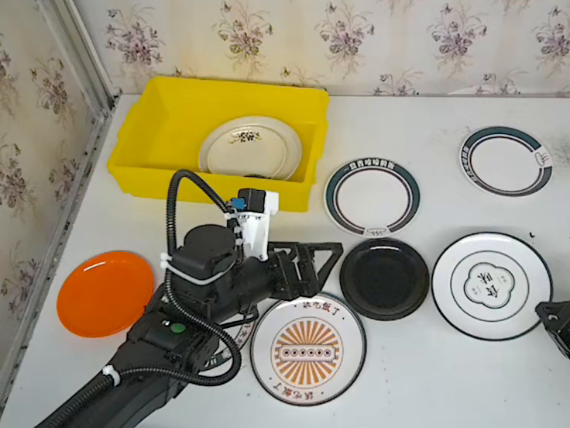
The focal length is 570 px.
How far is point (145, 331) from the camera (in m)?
0.597
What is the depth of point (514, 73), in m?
1.262
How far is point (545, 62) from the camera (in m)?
1.240
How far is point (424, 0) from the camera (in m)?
1.131
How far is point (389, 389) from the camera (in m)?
0.843
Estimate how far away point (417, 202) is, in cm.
104.8
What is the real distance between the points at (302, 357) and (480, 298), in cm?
28.6
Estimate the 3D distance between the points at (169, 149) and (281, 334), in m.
0.448
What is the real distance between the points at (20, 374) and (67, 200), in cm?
35.4
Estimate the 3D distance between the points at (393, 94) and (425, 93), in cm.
7.2
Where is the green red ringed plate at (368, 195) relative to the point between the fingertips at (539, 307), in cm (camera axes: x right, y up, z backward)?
-24.5, 14.4, -24.4
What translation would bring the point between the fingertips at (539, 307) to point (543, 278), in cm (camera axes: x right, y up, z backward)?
1.3, 3.7, -2.3
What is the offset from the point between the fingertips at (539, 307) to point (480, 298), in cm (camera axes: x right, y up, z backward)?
-7.9, 0.6, -3.0
